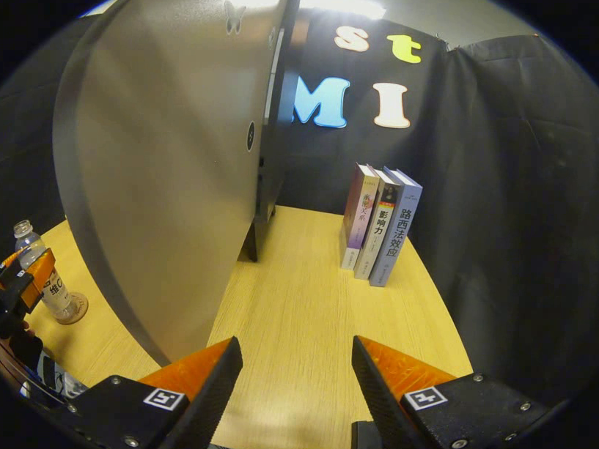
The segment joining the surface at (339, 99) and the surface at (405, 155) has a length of 39.0 cm.
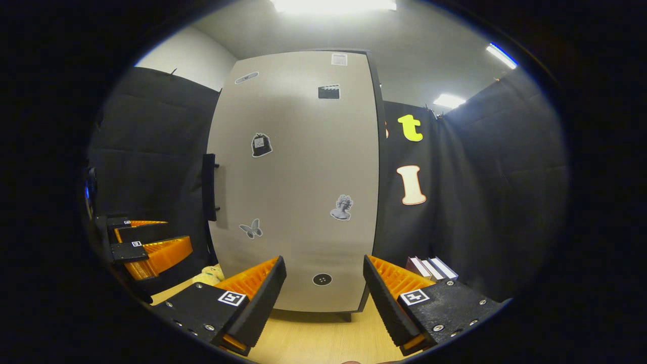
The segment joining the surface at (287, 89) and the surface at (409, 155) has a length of 98.5 cm.
